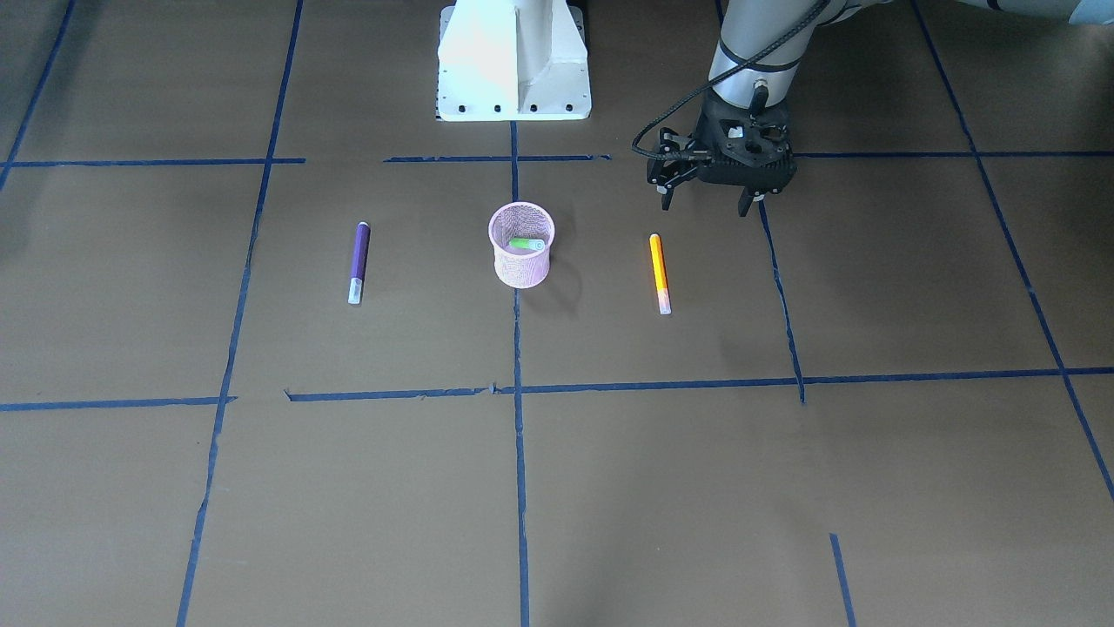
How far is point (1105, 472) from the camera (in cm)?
81.8
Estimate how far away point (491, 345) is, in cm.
85.8
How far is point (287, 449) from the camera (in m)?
0.787
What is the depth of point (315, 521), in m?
0.753
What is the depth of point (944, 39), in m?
1.160
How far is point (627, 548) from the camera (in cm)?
75.8
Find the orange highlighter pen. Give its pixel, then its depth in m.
(660, 268), 0.914 m
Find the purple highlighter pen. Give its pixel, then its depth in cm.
(362, 234), 91.7 cm
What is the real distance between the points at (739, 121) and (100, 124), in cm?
101.9
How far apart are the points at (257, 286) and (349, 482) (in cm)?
32.7
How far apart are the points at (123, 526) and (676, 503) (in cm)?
69.4
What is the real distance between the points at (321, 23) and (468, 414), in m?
0.790
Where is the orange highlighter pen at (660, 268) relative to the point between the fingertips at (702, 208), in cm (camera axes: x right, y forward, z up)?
-1.9, 19.2, -5.6
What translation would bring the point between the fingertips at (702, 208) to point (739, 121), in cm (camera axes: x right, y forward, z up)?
-0.6, -16.5, 5.0
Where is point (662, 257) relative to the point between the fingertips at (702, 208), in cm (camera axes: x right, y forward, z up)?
-1.4, 20.0, -3.8
